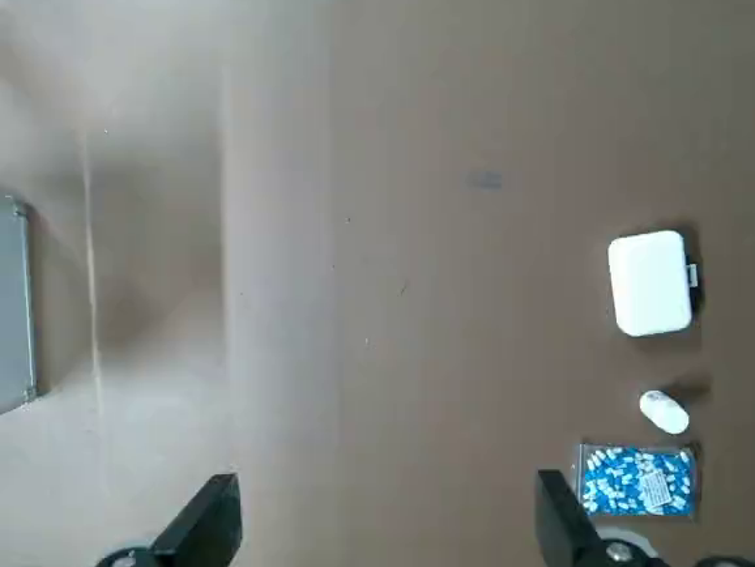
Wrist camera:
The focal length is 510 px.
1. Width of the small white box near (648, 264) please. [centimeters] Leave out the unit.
7.7
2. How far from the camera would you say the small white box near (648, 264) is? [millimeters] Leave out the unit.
531
